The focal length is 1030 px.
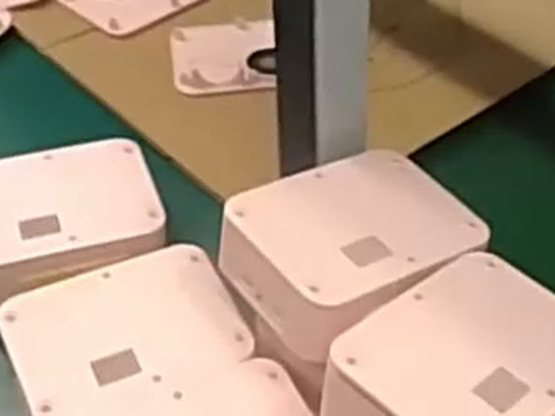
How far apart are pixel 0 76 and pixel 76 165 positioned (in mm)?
203

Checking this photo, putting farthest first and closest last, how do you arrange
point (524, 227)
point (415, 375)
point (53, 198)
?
1. point (524, 227)
2. point (53, 198)
3. point (415, 375)

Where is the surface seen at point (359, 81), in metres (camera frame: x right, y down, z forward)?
(0.048, -0.074, 0.594)

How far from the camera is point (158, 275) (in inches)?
24.57

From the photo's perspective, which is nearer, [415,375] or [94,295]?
[415,375]

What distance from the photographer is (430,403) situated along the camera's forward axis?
46.9cm

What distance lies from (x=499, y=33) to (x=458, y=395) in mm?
476

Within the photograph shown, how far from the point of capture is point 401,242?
1.812 feet

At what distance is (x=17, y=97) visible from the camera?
0.841 m

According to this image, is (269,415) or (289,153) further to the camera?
(289,153)

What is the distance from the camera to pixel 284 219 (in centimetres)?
56.1

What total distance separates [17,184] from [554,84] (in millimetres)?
429

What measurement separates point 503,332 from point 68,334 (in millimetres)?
243

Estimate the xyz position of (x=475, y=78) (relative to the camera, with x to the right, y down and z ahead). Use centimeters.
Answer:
(15.9, -10.4, 81.7)

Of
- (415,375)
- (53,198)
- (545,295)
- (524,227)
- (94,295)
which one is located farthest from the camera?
(524,227)

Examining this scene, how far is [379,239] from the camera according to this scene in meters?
0.554

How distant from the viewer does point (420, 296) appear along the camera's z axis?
52.4cm

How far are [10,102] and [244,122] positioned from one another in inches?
7.94

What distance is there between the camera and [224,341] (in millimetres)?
592

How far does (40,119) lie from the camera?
0.826m

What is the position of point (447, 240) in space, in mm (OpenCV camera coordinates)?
(92, 18, 558)

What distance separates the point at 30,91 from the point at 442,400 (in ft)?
1.629
